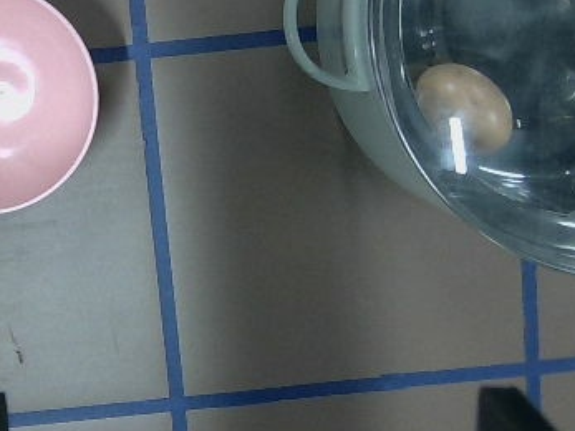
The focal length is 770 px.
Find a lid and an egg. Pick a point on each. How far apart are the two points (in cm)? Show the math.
Lid: at (539, 22), depth ~ 44.7 cm
Egg: at (449, 88), depth ~ 41.9 cm
Offset in the image plane ~ 7.4 cm
Depth offset = 44.7 - 41.9 = 2.8 cm
Distance = sqrt(offset in the image plane**2 + depth offset**2) = sqrt(7.4**2 + 2.8**2) = 7.9 cm
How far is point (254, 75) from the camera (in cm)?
49.1
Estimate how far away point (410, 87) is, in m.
0.37
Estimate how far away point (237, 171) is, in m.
0.50
